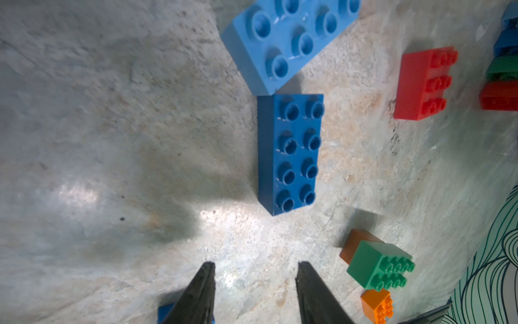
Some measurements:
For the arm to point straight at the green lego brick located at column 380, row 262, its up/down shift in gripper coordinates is 1.8in down.
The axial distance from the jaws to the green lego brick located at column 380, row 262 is 1.4in.
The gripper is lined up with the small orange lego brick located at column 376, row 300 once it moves 6.2in to the right and 6.4in down.
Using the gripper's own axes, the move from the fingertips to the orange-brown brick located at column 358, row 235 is 4.0in to the right, 2.0in down and 2.7in forward.
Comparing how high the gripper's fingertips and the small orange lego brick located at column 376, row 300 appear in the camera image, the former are higher.
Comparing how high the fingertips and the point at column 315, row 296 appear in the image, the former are higher.
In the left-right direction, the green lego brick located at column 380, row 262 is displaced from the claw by 4.0in to the right.
